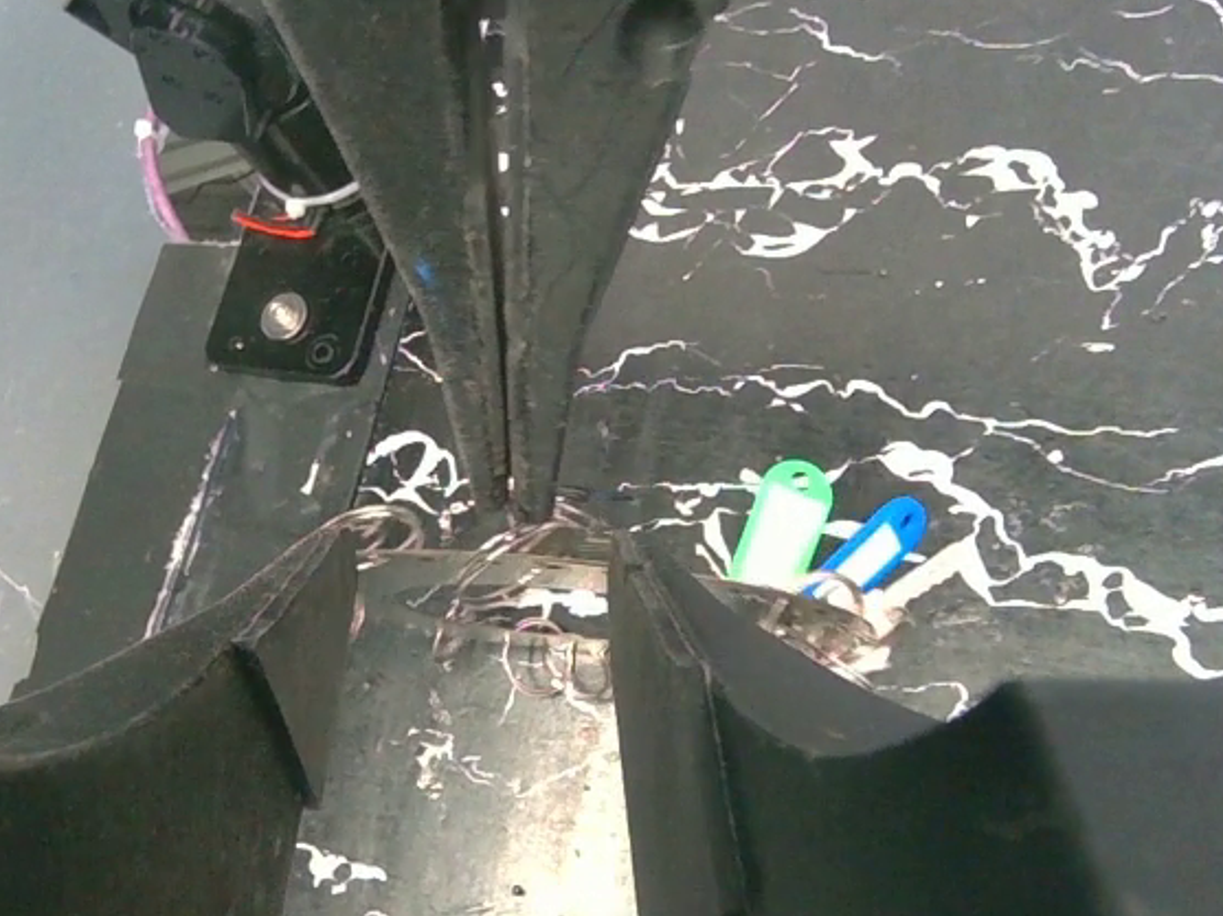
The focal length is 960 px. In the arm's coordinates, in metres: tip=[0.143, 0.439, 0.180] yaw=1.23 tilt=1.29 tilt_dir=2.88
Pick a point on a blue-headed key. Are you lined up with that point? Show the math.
Blue-headed key: at (877, 543)
Spot straight below the gripper: (643, 690)
Offset right in the image ≈ 0.073 m
Offset up in the image ≈ 0.036 m
Image right, in the arm's axes = (cos(yaw), sin(yaw)) = (cos(1.23), sin(1.23)) = (0.334, 0.942)
Image up, in the arm's axes = (-sin(yaw), cos(yaw)) = (-0.942, 0.334)
Move = offset right × image right + offset up × image up = 0.073 × (0.334, 0.942) + 0.036 × (-0.942, 0.334) = (-0.010, 0.081) m
Target = tip + move = (0.143, 0.439) + (-0.010, 0.081) = (0.133, 0.520) m
Distance to move = √((-0.010)² + 0.081²) = 0.082 m
Lined up (within 0.02 m)? 0.082 ≥ 0.02, so no
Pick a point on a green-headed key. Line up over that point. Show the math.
Green-headed key: at (780, 519)
Spot straight below the gripper: (643, 690)
Offset right in the image ≈ 0.046 m
Offset up in the image ≈ 0.046 m
Image right, in the arm's axes = (cos(yaw), sin(yaw)) = (cos(1.23), sin(1.23)) = (0.334, 0.942)
Image up, in the arm's axes = (-sin(yaw), cos(yaw)) = (-0.942, 0.334)
Move = offset right × image right + offset up × image up = 0.046 × (0.334, 0.942) + 0.046 × (-0.942, 0.334) = (-0.028, 0.059) m
Target = tip + move = (0.143, 0.439) + (-0.028, 0.059) = (0.115, 0.498) m
Distance to move = √((-0.028)² + 0.059²) = 0.065 m
Lined up already (within 0.02 m)? 0.065 ≥ 0.02, so no
